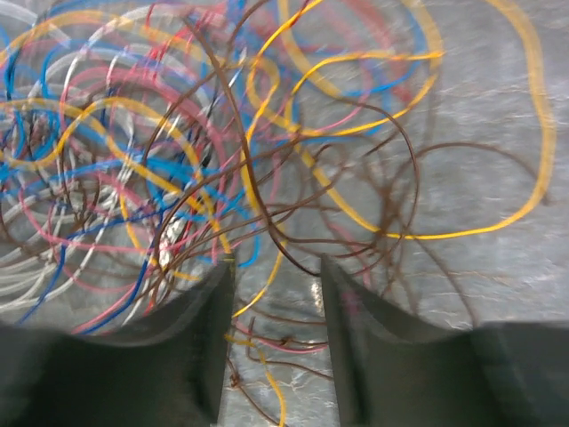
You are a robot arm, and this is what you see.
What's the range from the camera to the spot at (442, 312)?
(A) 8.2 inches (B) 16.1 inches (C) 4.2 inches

(A) 8.2 inches

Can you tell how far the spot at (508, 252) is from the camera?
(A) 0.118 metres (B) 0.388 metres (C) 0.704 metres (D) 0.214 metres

(D) 0.214 metres

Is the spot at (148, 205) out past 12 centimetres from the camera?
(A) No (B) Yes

(B) Yes

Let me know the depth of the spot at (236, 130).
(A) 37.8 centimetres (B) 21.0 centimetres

(B) 21.0 centimetres

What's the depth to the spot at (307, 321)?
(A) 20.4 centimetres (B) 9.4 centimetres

(A) 20.4 centimetres

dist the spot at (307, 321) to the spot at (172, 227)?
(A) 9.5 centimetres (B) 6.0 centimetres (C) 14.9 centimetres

(A) 9.5 centimetres

